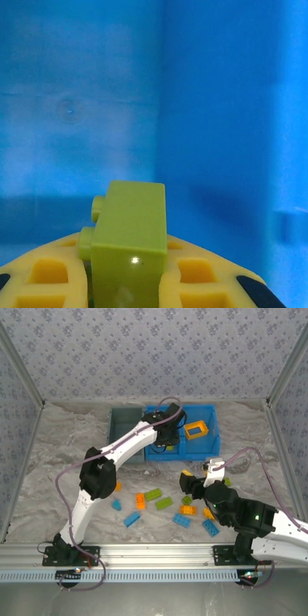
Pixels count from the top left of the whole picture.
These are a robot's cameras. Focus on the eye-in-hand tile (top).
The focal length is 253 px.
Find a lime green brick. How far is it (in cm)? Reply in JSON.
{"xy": [131, 240], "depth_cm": 6.3}
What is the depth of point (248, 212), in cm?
9.0
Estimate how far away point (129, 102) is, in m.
0.180
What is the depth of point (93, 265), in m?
0.065
